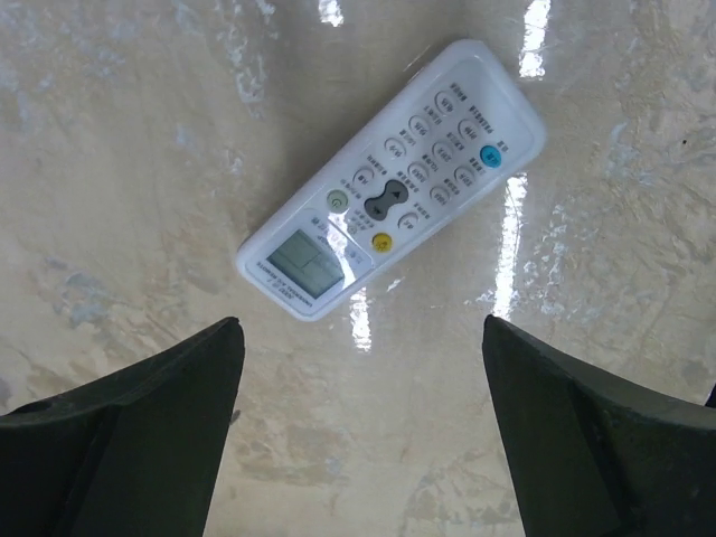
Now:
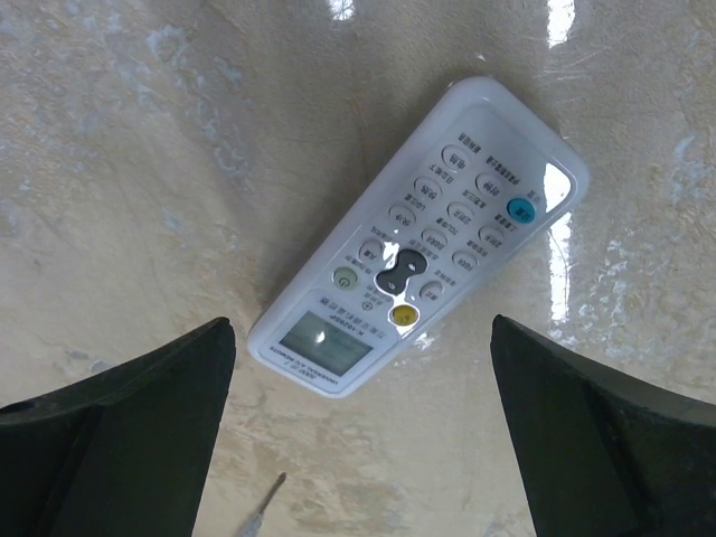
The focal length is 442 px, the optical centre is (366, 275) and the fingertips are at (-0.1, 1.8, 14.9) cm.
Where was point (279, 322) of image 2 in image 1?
[269, 238]
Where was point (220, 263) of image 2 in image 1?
[220, 184]
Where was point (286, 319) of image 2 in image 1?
[277, 235]
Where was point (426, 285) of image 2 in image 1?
[405, 215]
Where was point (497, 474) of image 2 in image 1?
[436, 425]
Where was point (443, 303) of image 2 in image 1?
[417, 234]
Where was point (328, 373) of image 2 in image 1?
[305, 294]
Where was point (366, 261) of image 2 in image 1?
[358, 185]
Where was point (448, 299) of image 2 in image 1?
[421, 230]
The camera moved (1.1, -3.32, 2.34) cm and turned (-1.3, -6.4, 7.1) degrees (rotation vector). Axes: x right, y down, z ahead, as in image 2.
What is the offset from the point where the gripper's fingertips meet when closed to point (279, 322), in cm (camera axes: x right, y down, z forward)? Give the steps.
Same point in image 1: (269, 238)
Lens distortion: small
With the camera's turn undone = (269, 238) rotated by (1.3, 6.4, -7.1) degrees = (315, 238)
Shift in y = 238 - 322 = -84 px
Pixels from centre = 238 - 275 = -37 px
Depth = (focal length * move down - pixels from centre * move ahead) / shift = (442 * (-3.32) - (-37) * 2.34) / (-84) = (-1467.44 - (-86.58)) / (-84) = -1380.86 / (-84) = 16.4 cm
Right of the camera = (x - centre x) * depth / focal length = (279 - 366) * 16.4 / 442 = -3.2 cm
Down from the camera = (y - centre y) * depth / focal length = (322 - 275) * 16.4 / 442 = 1.7 cm
From the fingertips = (right, down, depth) - fingertips = (-3.2, 1.7, 16.4) - (-0.1, 1.8, 14.9) = (-3.1, -0.1, 1.5) cm
Between the fingers? maybe
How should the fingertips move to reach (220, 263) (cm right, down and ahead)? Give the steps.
Same point in image 1: (220, 184)
Lens distortion: small
With the camera's turn undone = (220, 184) rotated by (1.3, 6.4, -7.1) degrees = (262, 192)
Shift in y = 192 - 263 = -71 px
Pixels from centre = 192 - 275 = -83 px
Depth = (focal length * move down - pixels from centre * move ahead) / shift = (442 * (-3.32) - (-83) * 2.34) / (-71) = (-1467.44 - (-194.22)) / (-71) = -1273.22 / (-71) = 17.9 cm
Right of the camera = (x - centre x) * depth / focal length = (220 - 366) * 17.9 / 442 = -5.9 cm
Down from the camera = (y - centre y) * depth / focal length = (263 - 275) * 17.9 / 442 = -0.5 cm
From the fingertips = (right, down, depth) - fingertips = (-5.9, -0.5, 17.9) - (-0.1, 1.8, 14.9) = (-5.8, -2.3, 3.0) cm
Between the fingers? no
